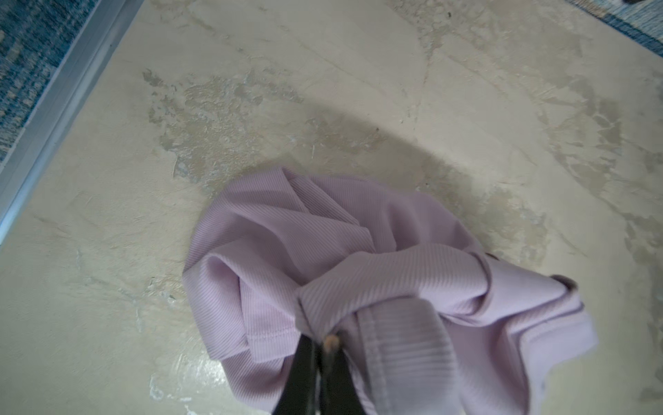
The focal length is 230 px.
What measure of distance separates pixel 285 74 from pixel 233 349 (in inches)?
8.32

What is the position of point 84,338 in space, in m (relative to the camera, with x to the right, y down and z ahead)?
(-0.178, 0.097, 0.175)

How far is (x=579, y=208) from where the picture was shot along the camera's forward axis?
23.6 cm

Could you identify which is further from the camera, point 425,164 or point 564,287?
point 425,164

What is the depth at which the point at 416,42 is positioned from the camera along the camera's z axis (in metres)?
0.231

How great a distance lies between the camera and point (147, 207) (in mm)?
188

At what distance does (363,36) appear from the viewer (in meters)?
0.225

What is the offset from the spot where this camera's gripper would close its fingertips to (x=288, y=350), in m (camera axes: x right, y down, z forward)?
(-0.021, 0.046, 0.067)

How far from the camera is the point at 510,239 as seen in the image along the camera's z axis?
224 mm

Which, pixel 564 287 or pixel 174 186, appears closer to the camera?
pixel 564 287

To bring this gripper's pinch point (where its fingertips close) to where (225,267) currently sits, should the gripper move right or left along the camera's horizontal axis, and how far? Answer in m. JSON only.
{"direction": "left", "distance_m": 0.064}

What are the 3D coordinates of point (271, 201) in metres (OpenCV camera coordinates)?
(-0.037, 0.000, 0.175)

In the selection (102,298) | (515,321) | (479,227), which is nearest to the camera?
(515,321)

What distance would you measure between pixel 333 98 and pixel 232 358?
0.699 ft

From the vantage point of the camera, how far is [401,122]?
221mm

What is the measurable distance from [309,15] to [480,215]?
242 mm

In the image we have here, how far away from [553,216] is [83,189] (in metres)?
0.424

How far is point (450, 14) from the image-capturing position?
9.40 inches

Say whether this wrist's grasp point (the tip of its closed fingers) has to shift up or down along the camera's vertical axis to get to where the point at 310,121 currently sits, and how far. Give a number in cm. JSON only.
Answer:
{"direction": "up", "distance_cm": 11.8}

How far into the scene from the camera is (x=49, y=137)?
193 mm

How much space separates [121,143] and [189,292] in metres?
0.128

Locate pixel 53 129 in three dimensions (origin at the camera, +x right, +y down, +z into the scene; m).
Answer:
(-0.223, -0.056, 0.194)

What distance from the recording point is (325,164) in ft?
0.685

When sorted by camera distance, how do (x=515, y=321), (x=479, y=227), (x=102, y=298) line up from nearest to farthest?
(x=515, y=321) < (x=102, y=298) < (x=479, y=227)

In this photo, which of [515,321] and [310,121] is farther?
[310,121]

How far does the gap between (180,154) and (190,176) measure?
2.0cm

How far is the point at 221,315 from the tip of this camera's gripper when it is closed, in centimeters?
9.3
